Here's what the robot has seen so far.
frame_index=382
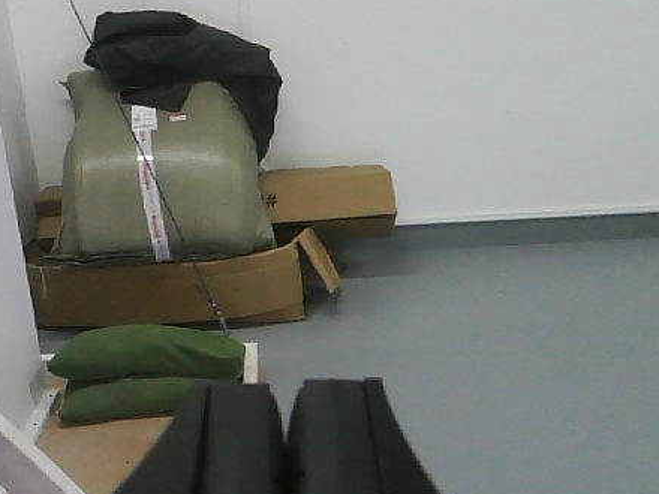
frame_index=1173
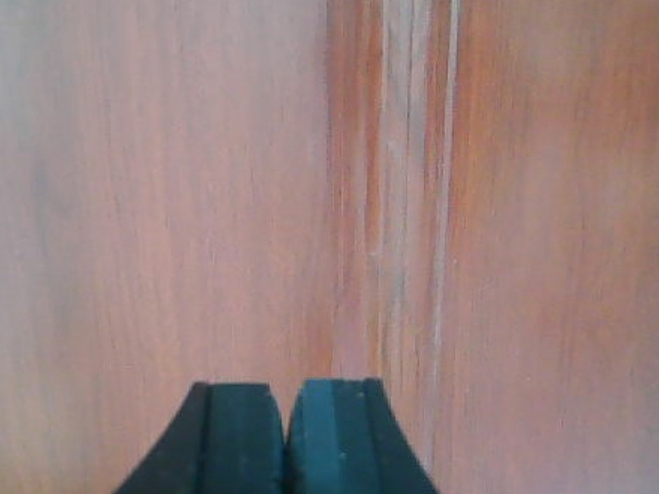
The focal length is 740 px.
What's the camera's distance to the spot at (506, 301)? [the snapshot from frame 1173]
It's about 0.42 m away.
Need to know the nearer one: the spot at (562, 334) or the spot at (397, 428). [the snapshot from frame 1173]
The spot at (397, 428) is in front.
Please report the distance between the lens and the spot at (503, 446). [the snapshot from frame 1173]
I'd say 0.46 m.
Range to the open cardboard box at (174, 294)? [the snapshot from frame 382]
Approximately 2.13 m.
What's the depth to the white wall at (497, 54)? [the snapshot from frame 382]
Approximately 2.56 m.
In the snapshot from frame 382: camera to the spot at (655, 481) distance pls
1.52 m from the camera.
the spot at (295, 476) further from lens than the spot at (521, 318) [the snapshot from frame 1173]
no
